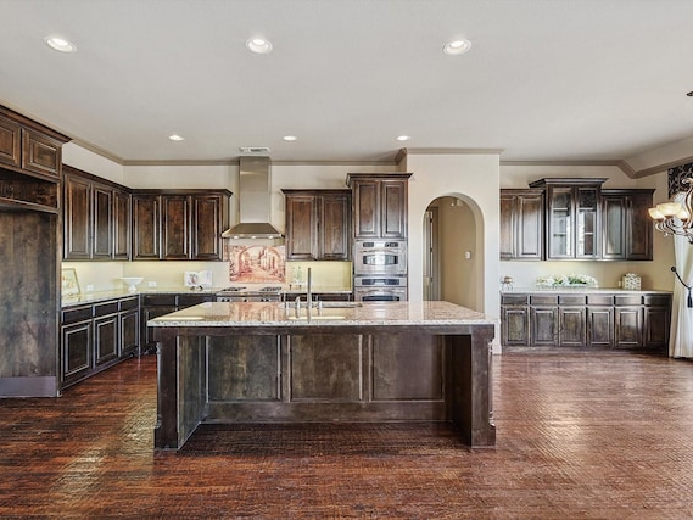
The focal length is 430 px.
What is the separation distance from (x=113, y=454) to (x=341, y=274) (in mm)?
4297

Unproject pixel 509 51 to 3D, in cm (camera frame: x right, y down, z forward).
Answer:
(121, -155, 321)

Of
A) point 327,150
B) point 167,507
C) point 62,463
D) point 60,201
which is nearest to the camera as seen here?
point 167,507

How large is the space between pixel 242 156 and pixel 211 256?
1.58m

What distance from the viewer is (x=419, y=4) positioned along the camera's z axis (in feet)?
8.56

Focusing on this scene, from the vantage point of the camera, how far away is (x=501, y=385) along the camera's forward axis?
15.1 feet

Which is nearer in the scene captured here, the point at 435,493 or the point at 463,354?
the point at 435,493

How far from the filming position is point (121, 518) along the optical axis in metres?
2.18

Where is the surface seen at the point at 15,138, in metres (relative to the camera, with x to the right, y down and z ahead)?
(-2.78, -1.02, 3.47)

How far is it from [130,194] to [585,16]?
5.84 meters

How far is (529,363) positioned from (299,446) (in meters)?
3.72

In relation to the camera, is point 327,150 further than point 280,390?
Yes

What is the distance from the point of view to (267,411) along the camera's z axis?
345 cm

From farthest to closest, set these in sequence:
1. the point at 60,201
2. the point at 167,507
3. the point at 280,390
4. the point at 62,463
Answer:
1. the point at 60,201
2. the point at 280,390
3. the point at 62,463
4. the point at 167,507

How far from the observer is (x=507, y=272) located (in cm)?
690

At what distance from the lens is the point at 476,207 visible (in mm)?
6192

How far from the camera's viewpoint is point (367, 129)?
16.7 ft

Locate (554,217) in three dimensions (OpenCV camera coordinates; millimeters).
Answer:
(3140, -644, 6536)

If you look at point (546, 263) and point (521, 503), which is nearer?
point (521, 503)

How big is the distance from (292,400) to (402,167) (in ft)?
13.1

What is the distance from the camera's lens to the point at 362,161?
6.63 meters

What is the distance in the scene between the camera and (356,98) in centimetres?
410

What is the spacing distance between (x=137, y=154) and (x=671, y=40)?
20.5 ft
